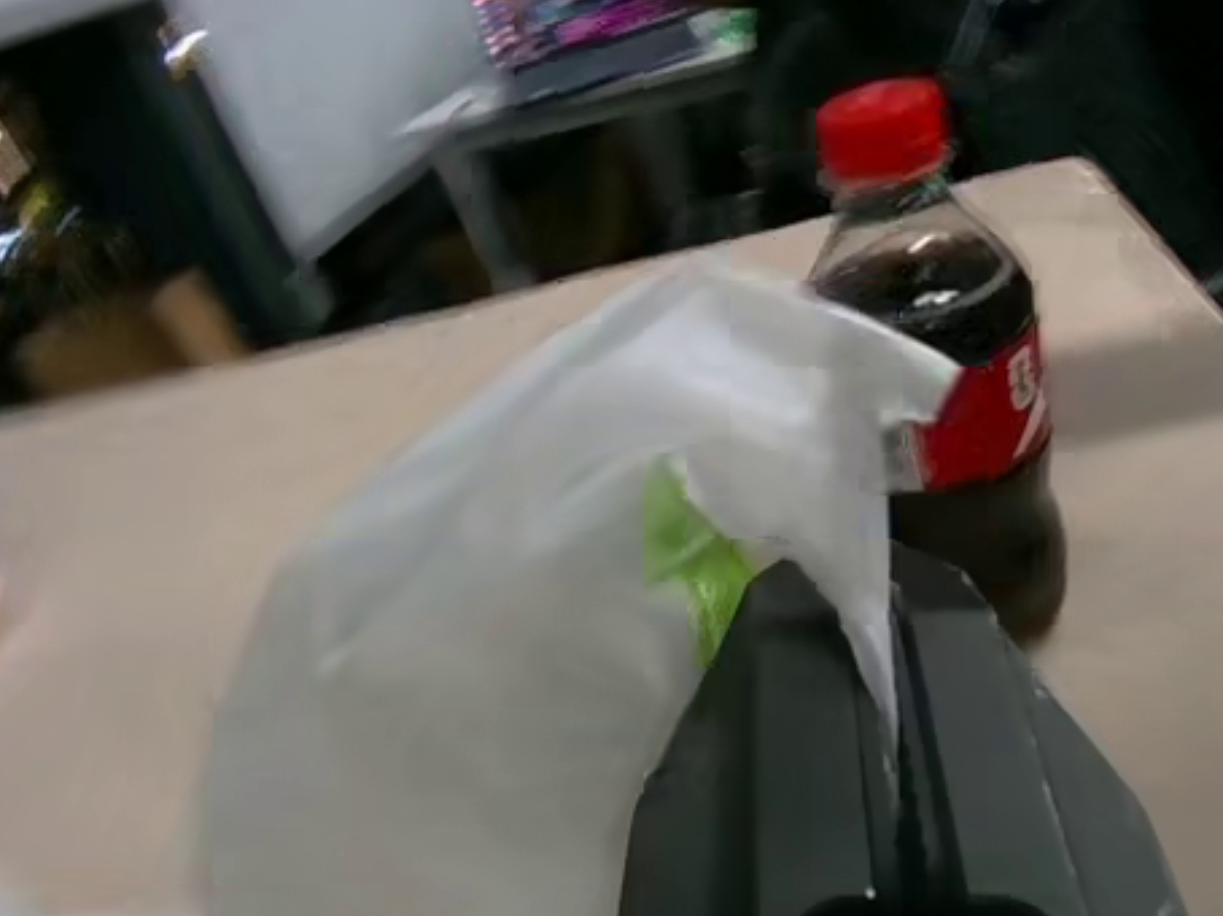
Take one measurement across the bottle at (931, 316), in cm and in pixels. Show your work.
Real span: about 15.6 cm
Edges: (857, 89), (1037, 637)
Span in pixels = sqrt((1037 - 857)^2 + (637 - 89)^2) = 577 px
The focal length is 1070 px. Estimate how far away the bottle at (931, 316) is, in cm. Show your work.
Distance = focal length * real span / span in pixels = 1070 * 15.6 / 577 = 28.9 cm
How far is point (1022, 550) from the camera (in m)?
0.298
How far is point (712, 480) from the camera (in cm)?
8.4
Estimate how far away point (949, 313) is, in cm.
26.3
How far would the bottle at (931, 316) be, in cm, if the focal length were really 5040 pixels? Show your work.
Distance = focal length * real span / span in pixels = 5040 * 15.6 / 577 = 136.3 cm
